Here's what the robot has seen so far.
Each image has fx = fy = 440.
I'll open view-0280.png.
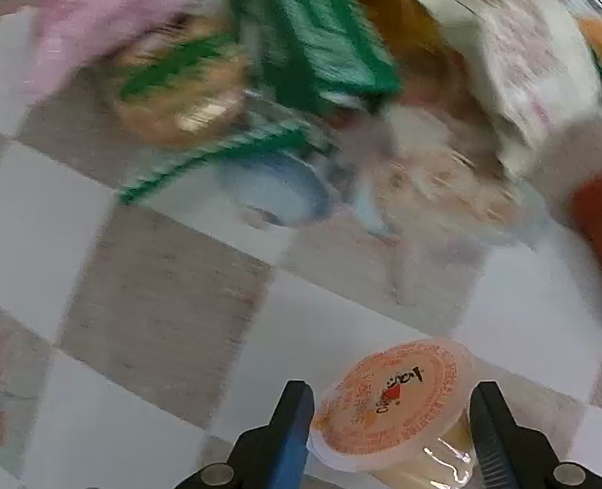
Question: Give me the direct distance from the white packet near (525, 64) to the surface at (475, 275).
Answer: The vector from the white packet near (525, 64) to the surface at (475, 275) has a length of 7.9 cm.

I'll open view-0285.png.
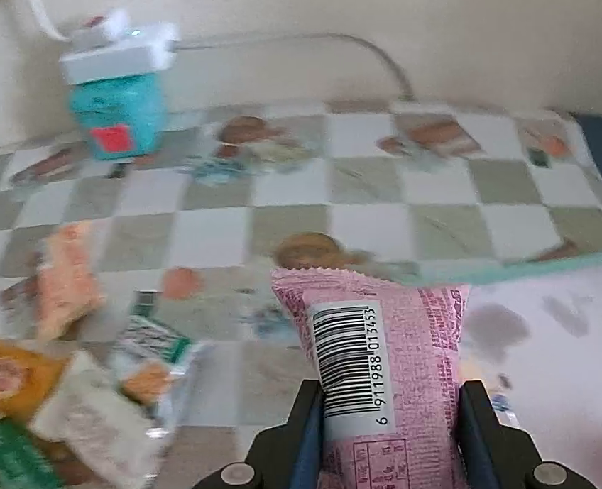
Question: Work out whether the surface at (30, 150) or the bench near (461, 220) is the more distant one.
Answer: In this photo, of the surface at (30, 150) and the bench near (461, 220), the more distant one is the surface at (30, 150).

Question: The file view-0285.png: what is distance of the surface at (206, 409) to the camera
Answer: The z-distance from the camera to the surface at (206, 409) is 26.3 cm.

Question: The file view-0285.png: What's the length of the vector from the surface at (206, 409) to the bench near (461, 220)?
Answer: Going straight from the surface at (206, 409) to the bench near (461, 220) covers 24.7 cm.

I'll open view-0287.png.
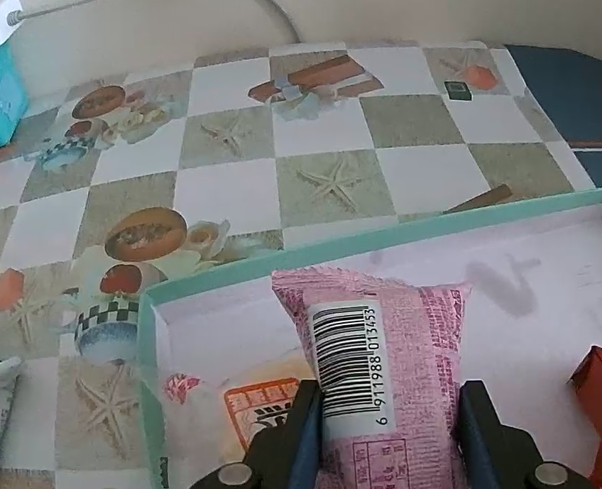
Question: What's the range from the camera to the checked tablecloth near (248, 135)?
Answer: The picture puts the checked tablecloth near (248, 135) at a depth of 29.6 cm.

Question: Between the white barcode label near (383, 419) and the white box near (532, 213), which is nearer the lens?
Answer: Between the white barcode label near (383, 419) and the white box near (532, 213), the nearer to the camera turns out to be the white barcode label.

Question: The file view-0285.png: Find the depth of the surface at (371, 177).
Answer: The camera depth at the surface at (371, 177) is 38.1 cm.

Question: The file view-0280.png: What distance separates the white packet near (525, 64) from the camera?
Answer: Along the camera's viewing axis, the white packet near (525, 64) is 12.9 cm out.

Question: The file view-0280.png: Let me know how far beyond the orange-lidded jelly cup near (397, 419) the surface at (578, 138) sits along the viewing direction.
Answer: Along the optical axis, the surface at (578, 138) lies beyond the orange-lidded jelly cup near (397, 419) by 5.4 cm.

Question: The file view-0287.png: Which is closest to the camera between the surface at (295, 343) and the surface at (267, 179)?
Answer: In the comparison between the surface at (295, 343) and the surface at (267, 179), the closer to the camera is the surface at (295, 343).

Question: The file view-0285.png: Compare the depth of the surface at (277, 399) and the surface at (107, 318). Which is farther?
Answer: For the surface at (277, 399) versus the surface at (107, 318), the deeper object is the surface at (107, 318).

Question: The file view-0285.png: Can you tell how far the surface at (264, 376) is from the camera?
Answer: The distance between the lens and the surface at (264, 376) is 27.5 cm.

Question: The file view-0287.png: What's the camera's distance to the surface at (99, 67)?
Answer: The estimated depth of the surface at (99, 67) from the camera is 35.8 cm.

